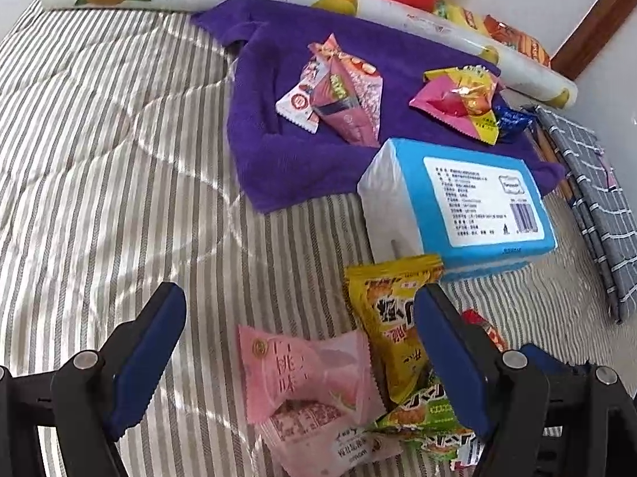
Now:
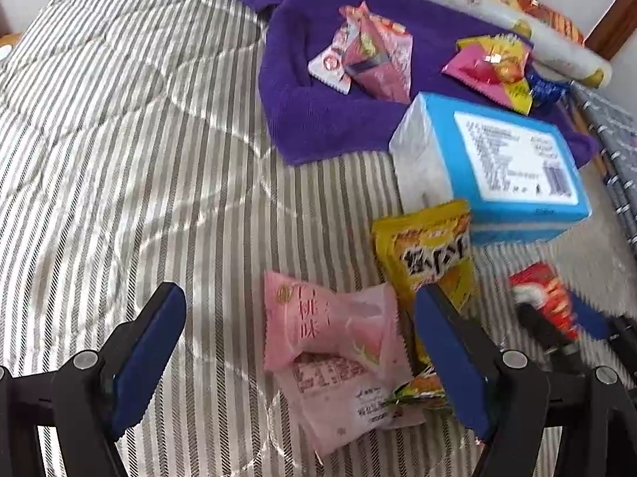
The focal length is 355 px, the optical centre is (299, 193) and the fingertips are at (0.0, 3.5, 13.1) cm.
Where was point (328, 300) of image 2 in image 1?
[304, 353]
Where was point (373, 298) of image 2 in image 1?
[346, 346]
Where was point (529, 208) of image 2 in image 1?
[496, 249]
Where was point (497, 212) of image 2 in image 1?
[466, 256]
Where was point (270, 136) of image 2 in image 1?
[239, 182]
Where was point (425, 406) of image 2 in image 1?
[401, 438]
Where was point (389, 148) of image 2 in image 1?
[357, 191]
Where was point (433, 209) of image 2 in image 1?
[406, 260]
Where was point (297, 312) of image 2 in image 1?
[274, 367]
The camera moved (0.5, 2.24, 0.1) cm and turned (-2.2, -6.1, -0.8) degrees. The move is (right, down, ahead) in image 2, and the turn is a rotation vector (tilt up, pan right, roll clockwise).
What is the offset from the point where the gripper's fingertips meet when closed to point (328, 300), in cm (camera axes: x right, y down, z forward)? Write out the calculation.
Match in image 1: (304, 353)
Lens distortion: too large to triangulate
Depth: about 16.9 cm
Right of the camera: about 1.4 cm
Down from the camera: about 5.3 cm
Offset = (right, down, depth) - fingertips = (1.4, 5.3, 16.9) - (0.0, 3.5, 13.1) = (1.4, 1.8, 3.8) cm
Is that point where the fingertips would close? no
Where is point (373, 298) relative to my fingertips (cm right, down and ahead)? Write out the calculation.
Match in image 1: (346, 346)
Lens distortion: too large to triangulate
Depth: about 17.6 cm
Right of the camera: about 3.8 cm
Down from the camera: about 5.5 cm
Offset = (right, down, depth) - fingertips = (3.8, 5.5, 17.6) - (0.0, 3.5, 13.1) = (3.8, 2.0, 4.5) cm
Is that point where the fingertips would close? no
